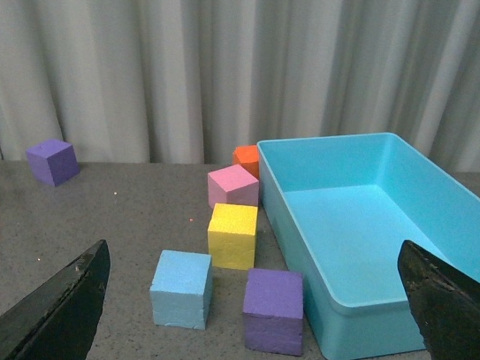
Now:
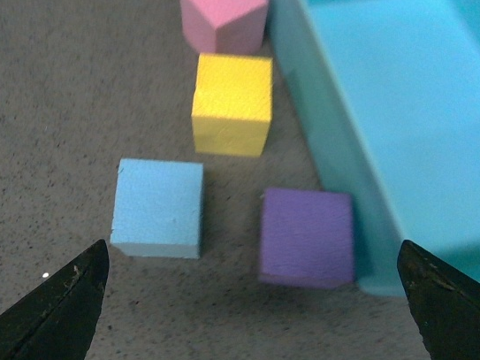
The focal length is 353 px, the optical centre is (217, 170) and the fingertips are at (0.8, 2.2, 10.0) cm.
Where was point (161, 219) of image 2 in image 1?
[182, 280]
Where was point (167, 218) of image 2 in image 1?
[186, 280]
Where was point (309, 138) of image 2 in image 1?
[286, 259]
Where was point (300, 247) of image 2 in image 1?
[269, 299]
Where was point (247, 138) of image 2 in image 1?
[242, 251]
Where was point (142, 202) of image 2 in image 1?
[172, 272]
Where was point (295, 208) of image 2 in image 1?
[267, 279]
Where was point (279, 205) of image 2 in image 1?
[257, 277]
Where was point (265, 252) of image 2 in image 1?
[245, 300]
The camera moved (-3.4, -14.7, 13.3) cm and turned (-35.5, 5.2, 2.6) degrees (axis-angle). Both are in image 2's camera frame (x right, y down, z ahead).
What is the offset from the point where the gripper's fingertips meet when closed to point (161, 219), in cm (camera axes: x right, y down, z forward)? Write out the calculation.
Match in image 1: (182, 280)
Lens distortion: small
Without the rotation = (182, 280) rotated by (35.5, -5.2, -2.6) degrees = (148, 56)
Shift in y = 56 - 219 = -163 px
Pixels from centre = 56 - 170 = -114 px
Depth = (focal length * move down - pixels from centre * move ahead) / shift = (353 * (-14.7) - (-114) * 13.3) / (-163) = (-5189.1 - (-1516.2)) / (-163) = -3672.9 / (-163) = 22.5 cm
Right of the camera = (x - centre x) * depth / focal length = (161 - 217) * 22.5 / 353 = -3.6 cm
Down from the camera = (y - centre y) * depth / focal length = (219 - 170) * 22.5 / 353 = 3.1 cm
From the fingertips = (right, down, depth) - fingertips = (-3.6, 3.1, 22.5) - (0.8, 2.2, 10.0) = (-4.4, 0.9, 12.5) cm
If I closed now, would that point be between the fingertips? no
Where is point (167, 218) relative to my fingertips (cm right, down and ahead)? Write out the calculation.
Match in image 1: (186, 280)
Lens distortion: small
Without the rotation = (186, 280) rotated by (35.5, -5.2, -2.6) degrees = (152, 56)
Shift in y = 56 - 218 = -162 px
Pixels from centre = 56 - 170 = -114 px
Depth = (focal length * move down - pixels from centre * move ahead) / shift = (353 * (-14.7) - (-114) * 13.3) / (-162) = (-5189.1 - (-1516.2)) / (-162) = -3672.9 / (-162) = 22.7 cm
Right of the camera = (x - centre x) * depth / focal length = (167 - 217) * 22.7 / 353 = -3.2 cm
Down from the camera = (y - centre y) * depth / focal length = (218 - 170) * 22.7 / 353 = 3.1 cm
From the fingertips = (right, down, depth) - fingertips = (-3.2, 3.1, 22.7) - (0.8, 2.2, 10.0) = (-4.0, 0.9, 12.7) cm
If I closed now, would that point be between the fingertips? no
